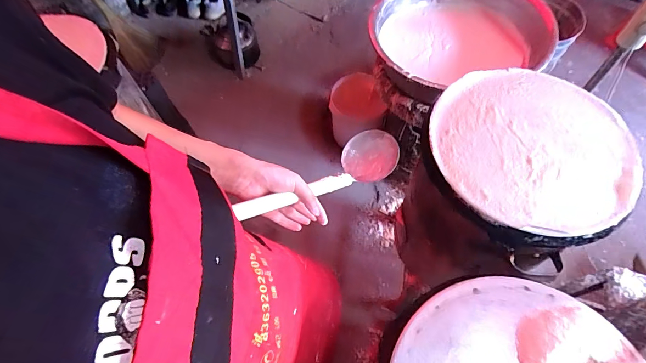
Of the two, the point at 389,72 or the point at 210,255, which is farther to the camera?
the point at 389,72

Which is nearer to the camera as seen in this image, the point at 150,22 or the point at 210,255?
the point at 210,255

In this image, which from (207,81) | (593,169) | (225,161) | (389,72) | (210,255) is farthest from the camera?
(207,81)

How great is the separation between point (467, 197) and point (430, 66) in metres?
0.627

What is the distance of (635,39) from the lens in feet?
3.305

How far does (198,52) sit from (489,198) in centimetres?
194.3

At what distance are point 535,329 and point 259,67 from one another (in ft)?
6.288

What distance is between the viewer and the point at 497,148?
0.676 metres

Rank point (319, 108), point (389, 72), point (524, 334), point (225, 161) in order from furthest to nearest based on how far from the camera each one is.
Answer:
1. point (319, 108)
2. point (389, 72)
3. point (524, 334)
4. point (225, 161)

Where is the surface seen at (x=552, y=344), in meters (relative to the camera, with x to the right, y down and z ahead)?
(0.322, 0.229, 0.496)

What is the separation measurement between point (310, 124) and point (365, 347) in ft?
3.579

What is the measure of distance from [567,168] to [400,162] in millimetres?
850

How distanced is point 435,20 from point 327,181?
3.377 feet

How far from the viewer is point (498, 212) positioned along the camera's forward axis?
0.611 m

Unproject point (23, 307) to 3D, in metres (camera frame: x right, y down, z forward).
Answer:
(-0.157, 0.066, 0.185)

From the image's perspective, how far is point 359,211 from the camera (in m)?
1.563

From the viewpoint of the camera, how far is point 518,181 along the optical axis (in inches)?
24.90

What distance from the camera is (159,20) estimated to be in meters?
2.287

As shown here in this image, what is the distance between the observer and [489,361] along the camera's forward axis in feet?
1.627

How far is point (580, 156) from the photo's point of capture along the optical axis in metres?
0.666

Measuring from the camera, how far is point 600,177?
64.2 cm

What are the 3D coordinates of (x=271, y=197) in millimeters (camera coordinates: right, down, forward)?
(-66, 21, 448)
